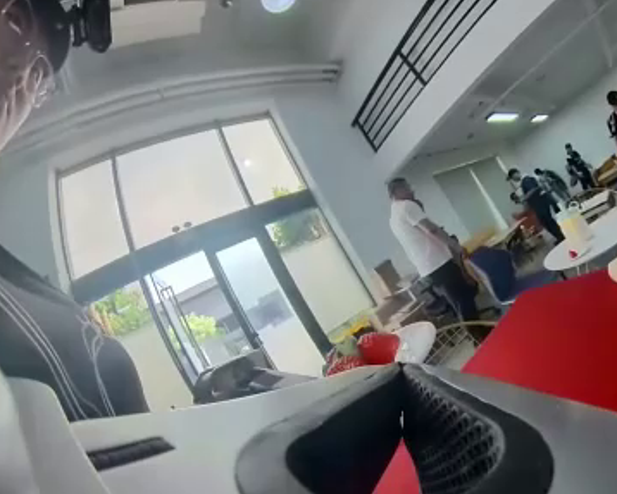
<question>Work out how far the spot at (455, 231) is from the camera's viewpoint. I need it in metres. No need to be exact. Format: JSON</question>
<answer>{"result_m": 4.15}</answer>
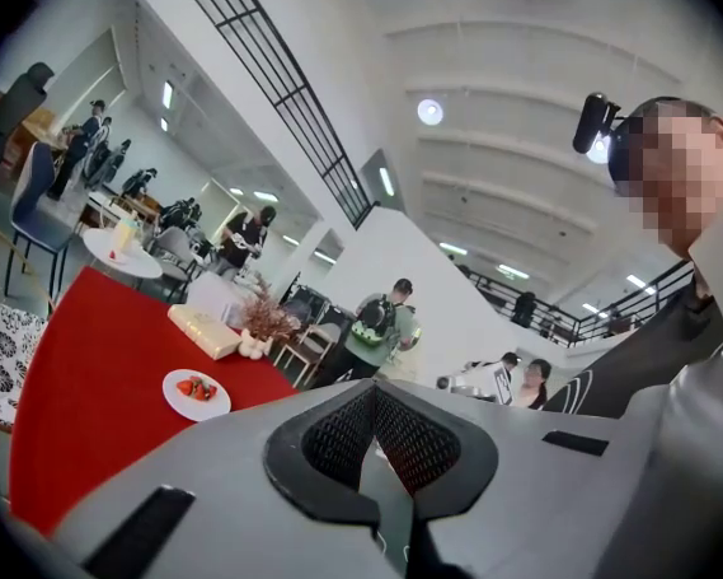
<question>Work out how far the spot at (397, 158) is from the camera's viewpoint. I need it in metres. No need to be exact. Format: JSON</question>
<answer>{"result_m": 4.28}</answer>
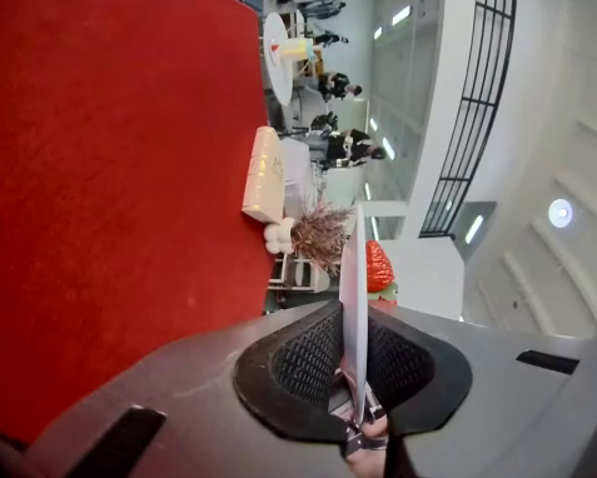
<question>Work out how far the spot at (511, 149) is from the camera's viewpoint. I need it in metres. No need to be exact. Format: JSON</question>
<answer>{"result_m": 1.89}</answer>
